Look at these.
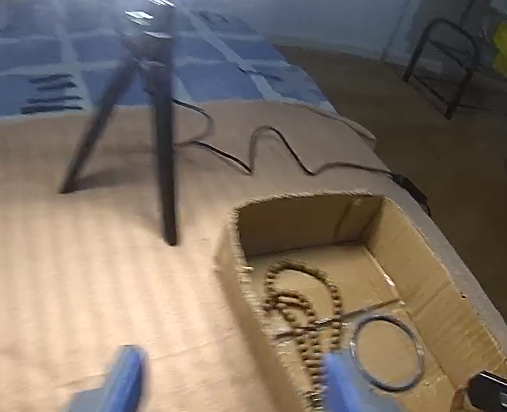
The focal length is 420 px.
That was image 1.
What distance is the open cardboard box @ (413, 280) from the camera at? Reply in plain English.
Approximately 355 millimetres.
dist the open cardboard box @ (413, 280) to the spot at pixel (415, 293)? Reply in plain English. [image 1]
It comes to 12 millimetres.
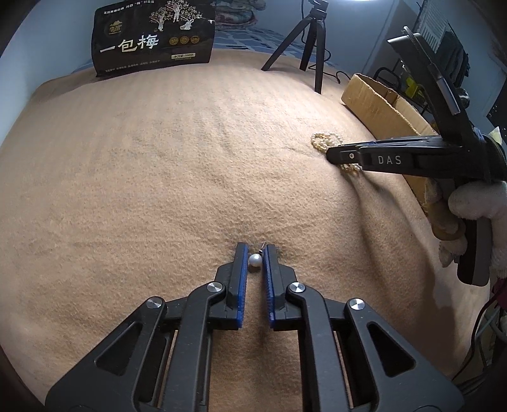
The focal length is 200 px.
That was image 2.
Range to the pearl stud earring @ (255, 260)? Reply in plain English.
Roughly 115 millimetres from the viewpoint.
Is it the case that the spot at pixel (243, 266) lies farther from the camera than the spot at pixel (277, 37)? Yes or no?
No.
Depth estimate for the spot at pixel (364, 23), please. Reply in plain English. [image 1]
I'd estimate 1861 millimetres.
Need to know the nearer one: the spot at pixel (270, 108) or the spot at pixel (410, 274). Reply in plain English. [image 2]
It looks like the spot at pixel (410, 274) is nearer.
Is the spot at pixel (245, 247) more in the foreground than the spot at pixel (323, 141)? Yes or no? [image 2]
Yes.
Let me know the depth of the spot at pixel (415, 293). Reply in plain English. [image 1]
It's about 353 millimetres away.
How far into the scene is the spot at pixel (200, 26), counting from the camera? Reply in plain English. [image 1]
I'd say 835 millimetres.
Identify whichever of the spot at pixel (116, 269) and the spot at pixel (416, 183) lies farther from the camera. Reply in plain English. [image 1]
The spot at pixel (416, 183) is deeper.
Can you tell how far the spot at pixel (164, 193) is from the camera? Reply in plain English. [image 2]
That's 131 millimetres.
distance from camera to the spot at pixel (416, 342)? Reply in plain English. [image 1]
It's about 333 millimetres away.
